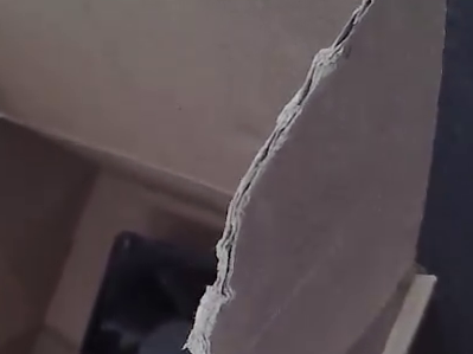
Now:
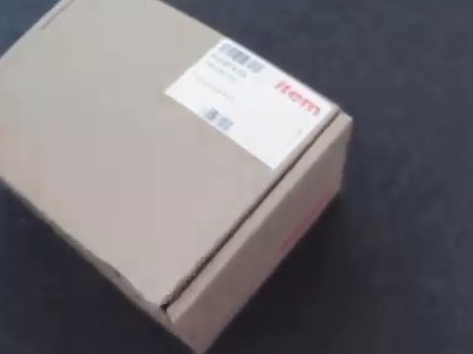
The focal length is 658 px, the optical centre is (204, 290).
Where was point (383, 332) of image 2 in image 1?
out of view
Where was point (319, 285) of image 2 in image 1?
out of view
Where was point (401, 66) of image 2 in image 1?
out of view
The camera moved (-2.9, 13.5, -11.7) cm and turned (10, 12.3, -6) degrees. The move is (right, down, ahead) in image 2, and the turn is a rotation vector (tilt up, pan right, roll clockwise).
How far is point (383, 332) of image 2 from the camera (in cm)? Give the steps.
In image 1: out of view, so can't triangulate
Estimated depth ≈ 35.0 cm
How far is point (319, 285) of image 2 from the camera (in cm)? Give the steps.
In image 1: out of view, so can't triangulate
Estimated depth ≈ 36.1 cm
